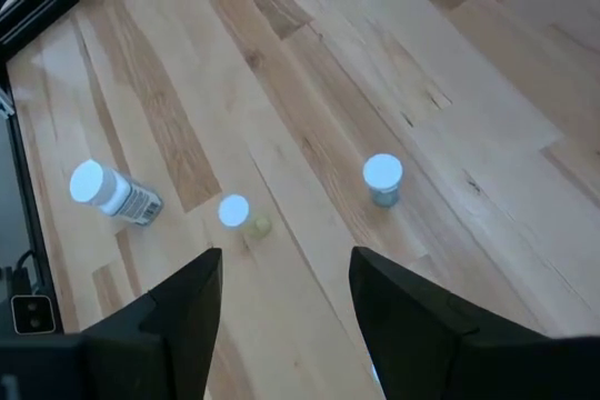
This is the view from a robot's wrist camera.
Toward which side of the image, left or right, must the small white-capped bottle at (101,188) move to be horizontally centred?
right
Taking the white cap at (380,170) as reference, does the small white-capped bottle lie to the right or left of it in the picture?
left
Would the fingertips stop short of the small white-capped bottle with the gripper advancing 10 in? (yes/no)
no
